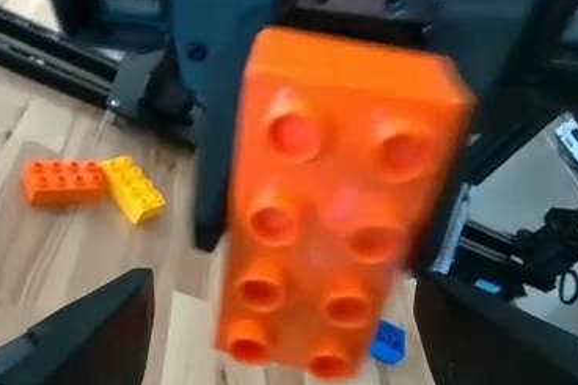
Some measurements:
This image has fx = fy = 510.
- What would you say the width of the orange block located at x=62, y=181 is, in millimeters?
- 39 millimeters or so.
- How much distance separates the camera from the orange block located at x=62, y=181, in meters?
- Roughly 0.441 meters.
